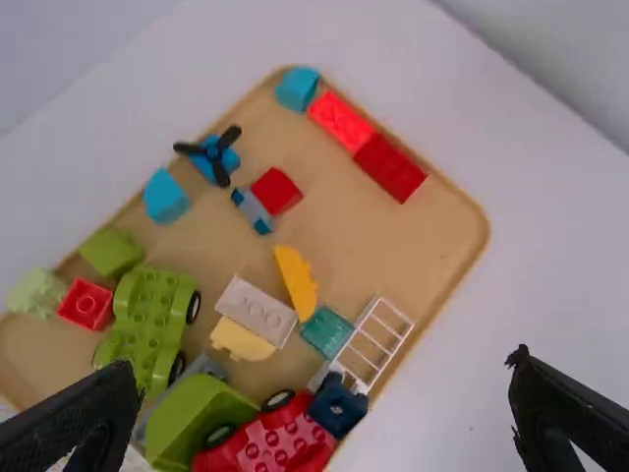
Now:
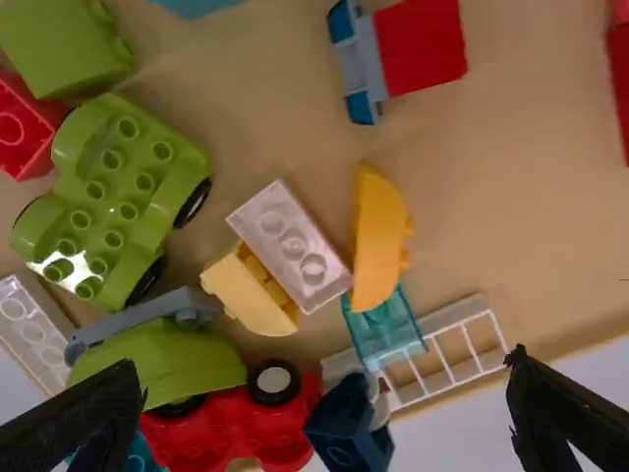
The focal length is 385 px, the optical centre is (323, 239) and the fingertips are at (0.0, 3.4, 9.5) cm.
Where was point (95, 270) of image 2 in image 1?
[145, 368]
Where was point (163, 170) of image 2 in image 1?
[173, 291]
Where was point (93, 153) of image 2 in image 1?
[134, 297]
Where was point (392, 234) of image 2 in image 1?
[301, 271]
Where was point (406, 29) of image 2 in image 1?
[266, 187]
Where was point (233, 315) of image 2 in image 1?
[238, 357]
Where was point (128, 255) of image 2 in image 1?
[163, 349]
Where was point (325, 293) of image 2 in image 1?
[286, 330]
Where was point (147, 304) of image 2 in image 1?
[182, 375]
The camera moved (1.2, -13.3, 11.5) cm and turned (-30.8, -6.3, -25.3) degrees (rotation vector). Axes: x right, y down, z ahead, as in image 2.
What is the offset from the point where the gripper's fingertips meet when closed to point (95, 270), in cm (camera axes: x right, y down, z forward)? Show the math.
Same point in image 1: (145, 368)
Lens distortion: small
Without the rotation = (145, 368) rotated by (30.8, 6.3, 25.3) degrees = (200, 83)
Parallax in y = 83 - 270 = -187 px
Pixels from centre = 83 - 239 = -156 px
Depth = (focal length * move down - pixels from centre * move ahead) / parallax = (385 * (-13.3) - (-156) * 11.5) / (-187) = (-5120.5 - (-1794)) / (-187) = -3326.5 / (-187) = 17.8 cm
Right of the camera = (x - centre x) * depth / focal length = (95 - 323) * 17.8 / 385 = -10.5 cm
Down from the camera = (y - centre y) * depth / focal length = (270 - 239) * 17.8 / 385 = 1.4 cm
Offset = (right, down, depth) - fingertips = (-10.5, 1.4, 17.8) - (0.0, 3.4, 9.5) = (-10.5, -2.0, 8.3) cm
Would the fingertips close on that exact spot? no
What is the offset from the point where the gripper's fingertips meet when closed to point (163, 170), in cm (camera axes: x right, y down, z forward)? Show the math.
Same point in image 1: (173, 291)
Lens distortion: small
Without the rotation = (173, 291) rotated by (30.8, 6.3, 25.3) degrees = (245, 15)
Parallax in y = 15 - 170 = -155 px
Pixels from centre = 15 - 239 = -224 px
Depth = (focal length * move down - pixels from centre * move ahead) / parallax = (385 * (-13.3) - (-224) * 11.5) / (-155) = (-5120.5 - (-2576)) / (-155) = -2544.5 / (-155) = 16.4 cm
Right of the camera = (x - centre x) * depth / focal length = (163 - 323) * 16.4 / 385 = -6.8 cm
Down from the camera = (y - centre y) * depth / focal length = (170 - 239) * 16.4 / 385 = -2.9 cm
Offset = (right, down, depth) - fingertips = (-6.8, -2.9, 16.4) - (0.0, 3.4, 9.5) = (-6.8, -6.3, 6.9) cm
Would the fingertips close on that exact spot? no
